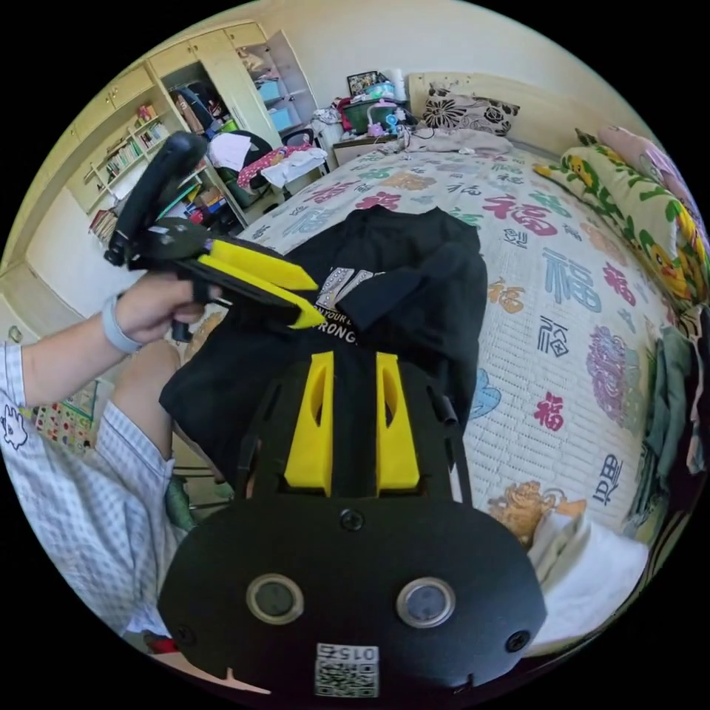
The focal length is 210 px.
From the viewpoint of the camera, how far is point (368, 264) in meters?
0.38

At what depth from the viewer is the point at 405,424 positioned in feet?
0.25

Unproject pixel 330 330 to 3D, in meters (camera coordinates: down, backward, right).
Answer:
(-0.046, -0.323, -0.041)

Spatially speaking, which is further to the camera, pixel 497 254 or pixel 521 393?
pixel 497 254

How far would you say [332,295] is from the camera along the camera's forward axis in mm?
364

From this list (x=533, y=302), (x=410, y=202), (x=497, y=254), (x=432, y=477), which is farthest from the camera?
(x=410, y=202)

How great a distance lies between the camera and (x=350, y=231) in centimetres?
44.1

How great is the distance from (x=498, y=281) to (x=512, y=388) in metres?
0.19

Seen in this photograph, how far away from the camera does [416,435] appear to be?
0.236 feet

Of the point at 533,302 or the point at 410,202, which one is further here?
the point at 410,202

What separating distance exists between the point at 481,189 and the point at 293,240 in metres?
0.59

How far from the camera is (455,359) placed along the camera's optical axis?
23.0 centimetres

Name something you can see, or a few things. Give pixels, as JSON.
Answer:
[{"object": "bed quilt", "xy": [562, 296]}, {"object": "black t-shirt", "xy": [414, 296]}]

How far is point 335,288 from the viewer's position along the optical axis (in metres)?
0.37

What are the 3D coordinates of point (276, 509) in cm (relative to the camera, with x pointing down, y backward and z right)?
(4.1, -4.6, -2.2)

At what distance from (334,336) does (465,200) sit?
1.703ft

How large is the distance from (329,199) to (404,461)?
0.80 m

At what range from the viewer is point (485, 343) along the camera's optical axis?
0.835 ft
